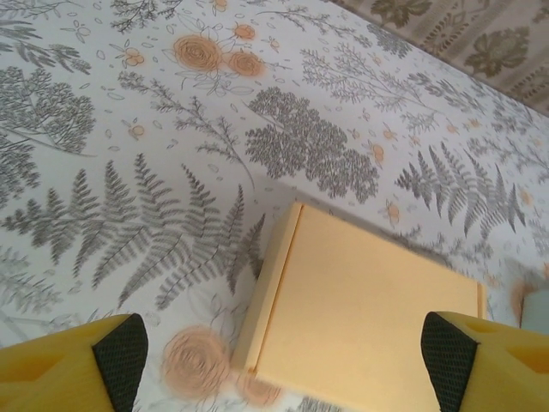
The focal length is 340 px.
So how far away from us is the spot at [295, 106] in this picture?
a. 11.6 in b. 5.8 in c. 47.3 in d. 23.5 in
a
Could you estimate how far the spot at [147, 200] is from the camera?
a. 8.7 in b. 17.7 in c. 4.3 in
a
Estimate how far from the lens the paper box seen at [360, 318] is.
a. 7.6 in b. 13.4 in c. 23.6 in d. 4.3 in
a
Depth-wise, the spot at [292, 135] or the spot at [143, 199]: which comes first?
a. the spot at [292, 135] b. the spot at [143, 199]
b
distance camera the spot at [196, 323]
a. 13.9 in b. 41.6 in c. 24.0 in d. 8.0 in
d
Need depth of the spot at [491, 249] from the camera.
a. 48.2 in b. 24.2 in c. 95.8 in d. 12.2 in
d
